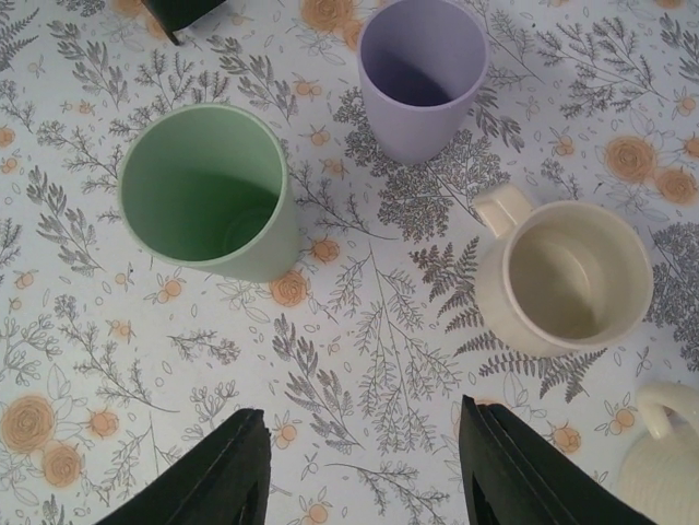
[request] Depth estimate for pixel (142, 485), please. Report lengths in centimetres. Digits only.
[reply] 33.2
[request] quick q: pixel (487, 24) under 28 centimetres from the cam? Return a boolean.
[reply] False
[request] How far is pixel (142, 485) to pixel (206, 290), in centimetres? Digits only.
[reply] 14.3
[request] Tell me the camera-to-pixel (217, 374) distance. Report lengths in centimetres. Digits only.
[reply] 34.5
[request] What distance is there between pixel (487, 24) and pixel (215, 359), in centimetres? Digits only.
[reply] 35.2
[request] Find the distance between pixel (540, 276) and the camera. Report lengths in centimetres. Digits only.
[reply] 34.4
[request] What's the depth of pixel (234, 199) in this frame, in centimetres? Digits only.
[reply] 34.6
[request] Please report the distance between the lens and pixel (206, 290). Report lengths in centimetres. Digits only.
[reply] 35.9
